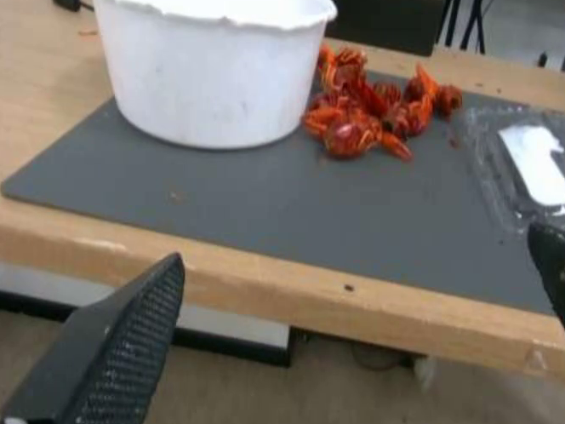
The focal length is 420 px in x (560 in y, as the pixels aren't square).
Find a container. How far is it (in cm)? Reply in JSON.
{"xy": [213, 42], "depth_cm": 30.4}
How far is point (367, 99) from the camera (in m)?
0.441
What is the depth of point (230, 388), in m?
1.135
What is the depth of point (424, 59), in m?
0.720
